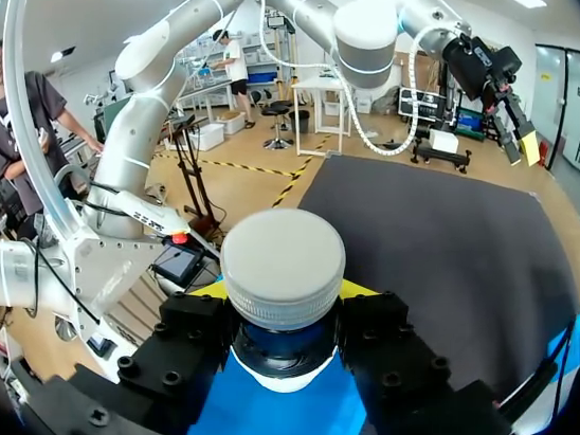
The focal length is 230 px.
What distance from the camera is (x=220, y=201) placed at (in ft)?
5.617

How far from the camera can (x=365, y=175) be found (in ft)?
1.555

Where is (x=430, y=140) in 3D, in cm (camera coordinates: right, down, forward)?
(155.2, -82.3, 201.4)

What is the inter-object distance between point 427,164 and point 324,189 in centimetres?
214.8

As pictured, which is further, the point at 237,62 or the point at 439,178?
the point at 237,62

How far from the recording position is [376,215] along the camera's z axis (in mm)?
373

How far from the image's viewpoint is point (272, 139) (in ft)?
8.507

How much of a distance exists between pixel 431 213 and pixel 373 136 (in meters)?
2.591

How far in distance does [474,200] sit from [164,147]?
11.300ft

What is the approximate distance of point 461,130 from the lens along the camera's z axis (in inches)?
102.66

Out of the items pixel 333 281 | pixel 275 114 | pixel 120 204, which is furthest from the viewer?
pixel 275 114

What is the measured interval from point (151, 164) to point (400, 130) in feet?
11.179

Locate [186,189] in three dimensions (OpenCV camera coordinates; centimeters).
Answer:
(-93.2, -23.4, 186.3)

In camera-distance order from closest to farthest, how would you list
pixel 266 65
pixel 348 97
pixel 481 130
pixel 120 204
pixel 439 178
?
pixel 120 204, pixel 348 97, pixel 439 178, pixel 481 130, pixel 266 65

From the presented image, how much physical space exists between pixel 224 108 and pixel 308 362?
4387 millimetres

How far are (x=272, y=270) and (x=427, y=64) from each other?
12.776 feet

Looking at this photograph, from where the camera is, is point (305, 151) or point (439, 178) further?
point (305, 151)

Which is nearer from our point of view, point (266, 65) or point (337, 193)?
point (337, 193)

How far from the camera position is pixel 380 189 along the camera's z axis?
429mm

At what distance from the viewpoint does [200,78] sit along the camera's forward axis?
7.829 ft

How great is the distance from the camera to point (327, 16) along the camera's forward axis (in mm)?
288

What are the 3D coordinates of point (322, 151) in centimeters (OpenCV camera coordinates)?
(33.8, -68.5, 226.2)

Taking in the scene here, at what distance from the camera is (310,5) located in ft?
0.968
